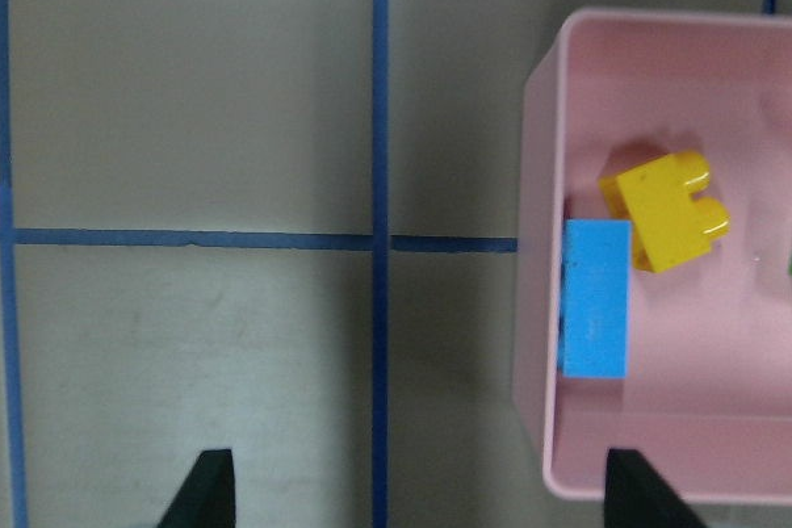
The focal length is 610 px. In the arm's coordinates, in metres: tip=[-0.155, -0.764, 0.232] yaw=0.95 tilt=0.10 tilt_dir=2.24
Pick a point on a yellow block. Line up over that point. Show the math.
Yellow block: pixel (678, 226)
Where the gripper would land: (388, 321)
Error right in the image: about 0.175 m
Error up in the image: about 0.059 m
Image right, in the arm's axes = (cos(yaw), sin(yaw)) = (cos(0.95), sin(0.95)) = (0.582, 0.813)
Image up, in the arm's axes = (-sin(yaw), cos(yaw)) = (-0.813, 0.582)
Move = error right * image right + error up * image up = 0.175 * (0.582, 0.813) + 0.059 * (-0.813, 0.582) = (0.054, 0.177) m
New position = tip + move = (-0.155, -0.764) + (0.054, 0.177) = (-0.101, -0.587) m
Length of the move = sqrt(0.054^2 + 0.177^2) = 0.185 m
Lined up to begin with (within 0.02 m)? 0.185 >= 0.02, so no
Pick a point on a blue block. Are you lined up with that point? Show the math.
Blue block: pixel (596, 243)
Where the gripper would land: (388, 321)
Error right in the image: about 0.125 m
Error up in the image: about 0.050 m
Image right, in the arm's axes = (cos(yaw), sin(yaw)) = (cos(0.95), sin(0.95)) = (0.582, 0.813)
Image up, in the arm's axes = (-sin(yaw), cos(yaw)) = (-0.813, 0.582)
Move = error right * image right + error up * image up = 0.125 * (0.582, 0.813) + 0.050 * (-0.813, 0.582) = (0.032, 0.131) m
New position = tip + move = (-0.155, -0.764) + (0.032, 0.131) = (-0.123, -0.633) m
Length of the move = sqrt(0.032^2 + 0.131^2) = 0.135 m
Lined up (within 0.02 m)? 0.135 >= 0.02, so no
